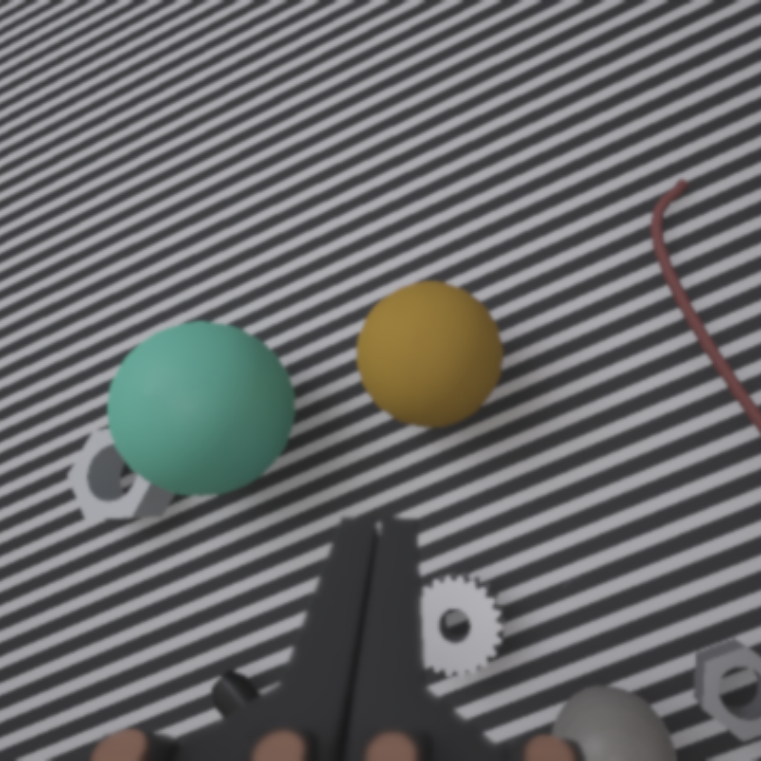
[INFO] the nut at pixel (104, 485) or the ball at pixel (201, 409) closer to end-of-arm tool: the ball
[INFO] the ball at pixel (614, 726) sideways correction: right: 65 millimeters
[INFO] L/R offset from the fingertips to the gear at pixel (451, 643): right: 15 millimeters
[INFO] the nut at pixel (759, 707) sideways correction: right: 120 millimeters
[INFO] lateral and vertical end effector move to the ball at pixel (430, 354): right: 7 millimeters, up: 5 millimeters
